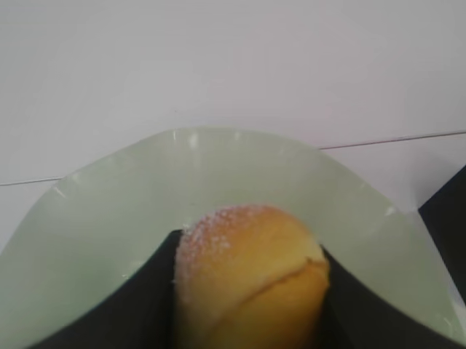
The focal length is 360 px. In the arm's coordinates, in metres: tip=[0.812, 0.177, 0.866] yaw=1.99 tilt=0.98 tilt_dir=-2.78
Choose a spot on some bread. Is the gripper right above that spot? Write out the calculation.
Bread: pixel (222, 307)
Spot straight below the gripper: (221, 322)
Gap right in the image ≈ -0.007 m
Gap up in the image ≈ -0.024 m (measured in the arm's xy plane; from this camera angle, the point appears above the landing spot)
Image right, in the arm's axes = (cos(yaw), sin(yaw)) = (cos(1.99), sin(1.99)) = (-0.407, 0.913)
Image up, in the arm's axes = (-sin(yaw), cos(yaw)) = (-0.913, -0.407)
Move = gap right × image right + gap up × image up = -0.007 × (-0.407, 0.913) + (-0.024) × (-0.913, -0.407) = (0.025, 0.003) m
New position = tip + move = (0.812, 0.177) + (0.025, 0.003) = (0.837, 0.180) m
Length of the move = √(0.025² + 0.003²) = 0.025 m
Lined up (within 0.02 m)? 0.025 ≥ 0.02, so no
